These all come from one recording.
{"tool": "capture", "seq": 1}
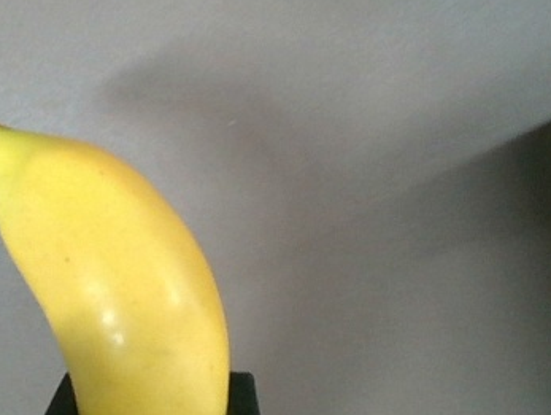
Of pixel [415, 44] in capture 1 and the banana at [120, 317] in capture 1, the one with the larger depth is pixel [415, 44] in capture 1.
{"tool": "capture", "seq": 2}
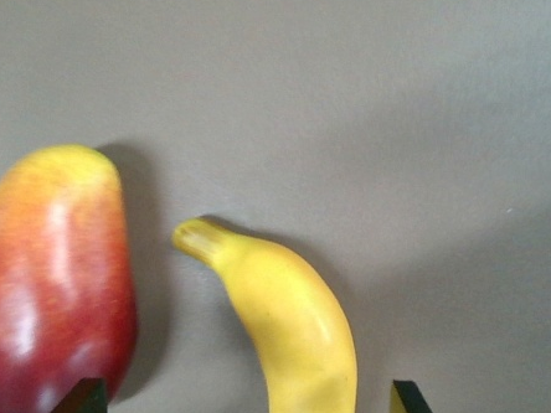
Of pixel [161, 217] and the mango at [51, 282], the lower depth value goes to the mango at [51, 282].
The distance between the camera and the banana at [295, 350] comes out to 7.1 inches.
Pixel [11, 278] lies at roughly 6.8 inches from the camera.
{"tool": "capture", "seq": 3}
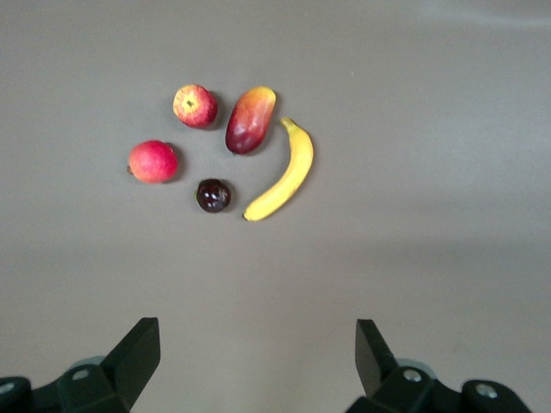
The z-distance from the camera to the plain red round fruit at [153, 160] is 22.0 inches.
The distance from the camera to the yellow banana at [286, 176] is 22.3 inches.
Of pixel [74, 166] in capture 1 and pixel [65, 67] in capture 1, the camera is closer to pixel [74, 166] in capture 1.
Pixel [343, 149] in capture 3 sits 23.1 inches from the camera.
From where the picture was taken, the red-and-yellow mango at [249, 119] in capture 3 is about 21.3 inches away.
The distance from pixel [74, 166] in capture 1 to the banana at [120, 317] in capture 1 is 1.4 inches.
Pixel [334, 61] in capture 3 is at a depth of 22.4 inches.
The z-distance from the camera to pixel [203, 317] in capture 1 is 5.4 inches.
